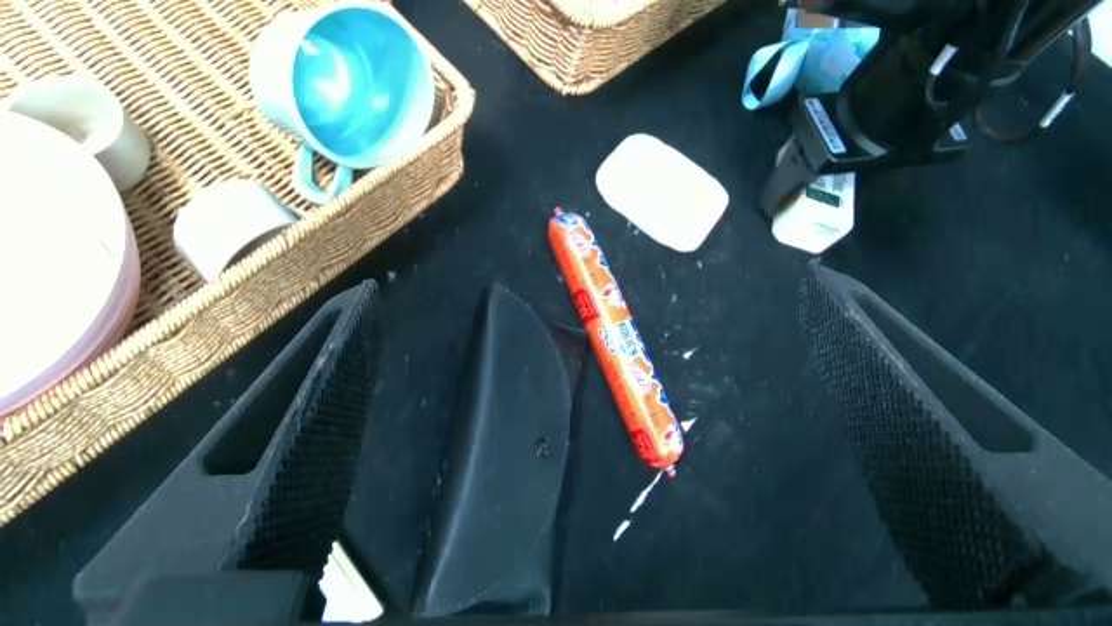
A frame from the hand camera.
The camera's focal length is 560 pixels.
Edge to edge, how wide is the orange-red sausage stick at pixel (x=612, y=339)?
2.7 cm
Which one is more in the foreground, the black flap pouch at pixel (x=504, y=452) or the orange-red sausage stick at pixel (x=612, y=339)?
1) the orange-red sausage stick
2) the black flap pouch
2
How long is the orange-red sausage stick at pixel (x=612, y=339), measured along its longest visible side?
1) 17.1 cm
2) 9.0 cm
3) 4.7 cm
1
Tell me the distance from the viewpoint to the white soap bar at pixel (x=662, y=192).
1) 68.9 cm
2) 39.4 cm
2
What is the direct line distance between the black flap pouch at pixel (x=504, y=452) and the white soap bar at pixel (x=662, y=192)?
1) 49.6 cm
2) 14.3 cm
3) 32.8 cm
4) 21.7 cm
4
